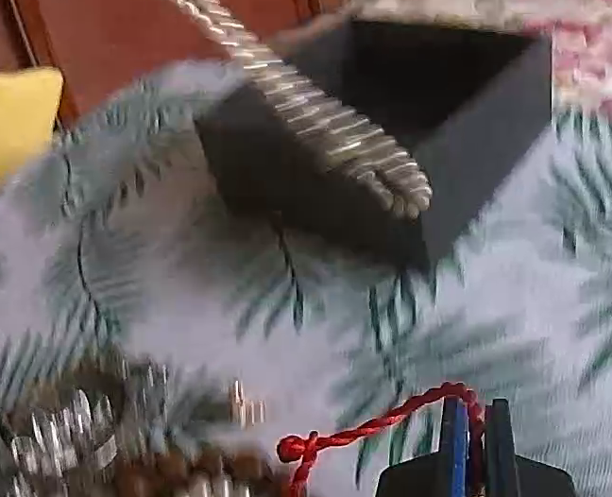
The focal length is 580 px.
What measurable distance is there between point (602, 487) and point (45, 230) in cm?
34.6

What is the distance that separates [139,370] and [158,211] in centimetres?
11.7

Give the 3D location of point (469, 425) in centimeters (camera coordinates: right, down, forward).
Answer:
(3.2, 3.5, 10.9)

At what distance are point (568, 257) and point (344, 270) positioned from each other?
9.4cm

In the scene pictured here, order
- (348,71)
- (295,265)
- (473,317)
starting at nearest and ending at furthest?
(473,317) < (295,265) < (348,71)

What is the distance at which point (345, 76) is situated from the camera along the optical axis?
337mm

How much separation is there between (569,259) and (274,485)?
14.3cm

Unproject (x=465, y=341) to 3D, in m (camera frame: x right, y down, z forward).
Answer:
(0.057, 0.034, 0.202)

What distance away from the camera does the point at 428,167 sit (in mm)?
203

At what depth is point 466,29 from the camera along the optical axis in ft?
0.921

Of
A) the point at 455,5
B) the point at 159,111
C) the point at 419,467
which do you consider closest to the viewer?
the point at 419,467

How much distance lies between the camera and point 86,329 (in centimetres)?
27.1

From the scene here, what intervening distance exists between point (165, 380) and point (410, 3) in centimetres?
120.4

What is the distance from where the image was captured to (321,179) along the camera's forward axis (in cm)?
23.4

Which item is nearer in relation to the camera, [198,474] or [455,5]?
[198,474]

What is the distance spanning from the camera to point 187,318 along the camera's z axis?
0.254m

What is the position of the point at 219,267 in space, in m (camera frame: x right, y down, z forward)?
(-0.041, 0.009, 0.275)

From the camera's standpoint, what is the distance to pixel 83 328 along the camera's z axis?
272 mm

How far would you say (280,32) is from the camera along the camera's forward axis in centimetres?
127.2

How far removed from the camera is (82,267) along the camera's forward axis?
0.311 m

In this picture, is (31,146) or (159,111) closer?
(159,111)

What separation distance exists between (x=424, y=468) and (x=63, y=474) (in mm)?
159

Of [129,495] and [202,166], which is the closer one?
[129,495]
